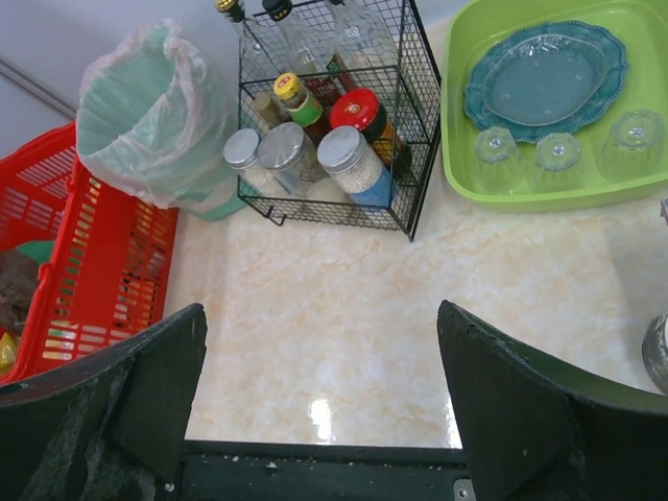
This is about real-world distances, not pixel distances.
Query: How far does the point at (318, 426) sit from the point at (412, 123)? Tell me briefly.
Result: About 441 millimetres, straight-line.
Query: the depth at the point at (528, 42)? Tell me briefly.
Result: Estimated at 595 millimetres.
Query: Length of the straight line joining the point at (186, 96) and the point at (69, 81)? Tell me briefly.
Result: Looks like 560 millimetres.
Query: between the point at (597, 418) and the point at (186, 96) which is further from camera
Answer in a sentence.
Result: It's the point at (186, 96).
Query: How much is the distance from the point at (79, 42) to the point at (597, 418)? Answer in a sentence.
Result: It's about 1041 millimetres.
Query: In this picture, how far from the camera is the point at (318, 426)? Tell me briefly.
Result: About 555 millimetres from the camera.
Query: Tell me: the point at (69, 81) or the point at (412, 123), which is nearer the camera? Answer in a sentence.
Result: The point at (412, 123) is nearer.
Query: How far into the scene is the point at (79, 42), counting from the camera? Tell me briefly.
Result: Around 817 millimetres.
